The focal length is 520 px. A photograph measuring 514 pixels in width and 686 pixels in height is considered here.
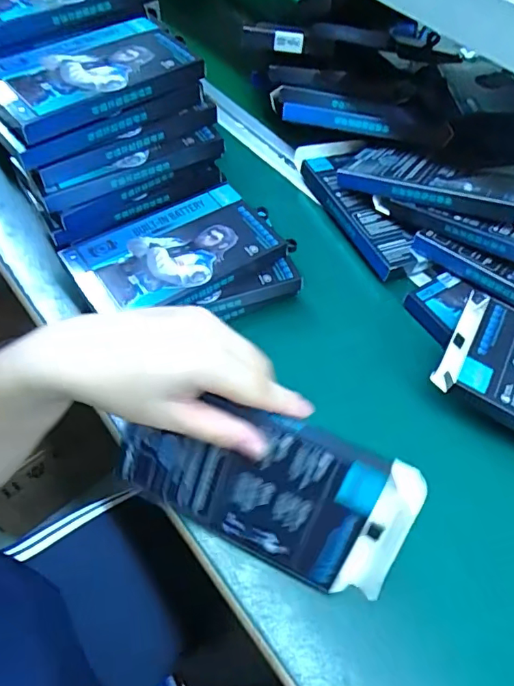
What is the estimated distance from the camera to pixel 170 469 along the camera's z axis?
0.34m

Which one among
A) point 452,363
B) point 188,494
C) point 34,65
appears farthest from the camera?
point 34,65

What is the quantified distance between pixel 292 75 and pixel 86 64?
0.22 meters

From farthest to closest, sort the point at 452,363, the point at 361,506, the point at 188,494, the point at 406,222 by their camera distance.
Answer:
1. the point at 406,222
2. the point at 452,363
3. the point at 188,494
4. the point at 361,506

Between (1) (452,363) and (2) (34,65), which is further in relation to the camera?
(2) (34,65)

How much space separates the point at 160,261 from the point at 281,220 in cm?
19.6

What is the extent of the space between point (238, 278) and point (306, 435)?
0.17 m

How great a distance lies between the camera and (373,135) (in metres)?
0.53

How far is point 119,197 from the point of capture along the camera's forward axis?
45.3 cm

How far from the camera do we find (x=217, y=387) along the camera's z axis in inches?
11.02

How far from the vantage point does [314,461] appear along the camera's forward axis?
0.30 metres

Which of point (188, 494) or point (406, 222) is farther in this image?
point (406, 222)

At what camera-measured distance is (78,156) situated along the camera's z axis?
41.7 cm

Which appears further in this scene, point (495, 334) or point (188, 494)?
point (495, 334)

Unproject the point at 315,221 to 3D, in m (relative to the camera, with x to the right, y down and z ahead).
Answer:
(0.062, -0.129, 0.547)

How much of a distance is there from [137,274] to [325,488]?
0.22 meters

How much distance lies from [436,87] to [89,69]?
34.0 cm

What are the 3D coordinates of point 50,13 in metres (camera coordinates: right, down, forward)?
(-0.183, -0.291, 0.456)

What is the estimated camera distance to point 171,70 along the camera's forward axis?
1.433ft

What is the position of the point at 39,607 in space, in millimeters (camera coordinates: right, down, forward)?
(-130, 159, 309)

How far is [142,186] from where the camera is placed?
0.46m

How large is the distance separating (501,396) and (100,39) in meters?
0.45

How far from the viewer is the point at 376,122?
0.52m
